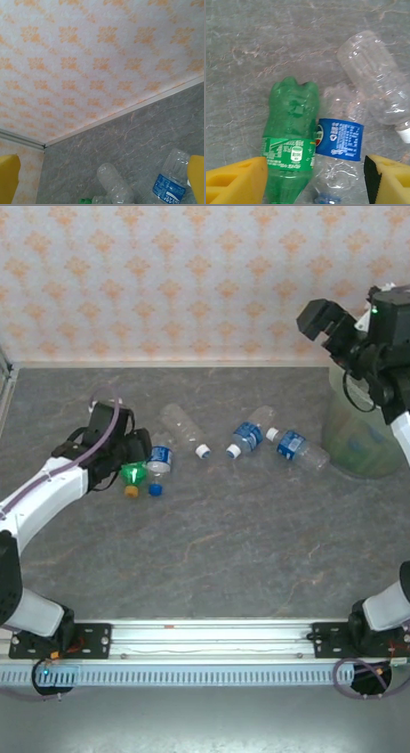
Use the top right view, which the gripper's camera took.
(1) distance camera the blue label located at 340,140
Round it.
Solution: 18cm
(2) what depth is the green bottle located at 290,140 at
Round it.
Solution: 16cm
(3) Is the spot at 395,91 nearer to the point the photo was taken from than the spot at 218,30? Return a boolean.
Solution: true
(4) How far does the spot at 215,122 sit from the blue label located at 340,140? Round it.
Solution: 16cm
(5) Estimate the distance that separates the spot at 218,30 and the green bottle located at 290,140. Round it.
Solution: 20cm
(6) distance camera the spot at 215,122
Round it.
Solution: 21cm
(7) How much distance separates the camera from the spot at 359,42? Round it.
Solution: 22cm
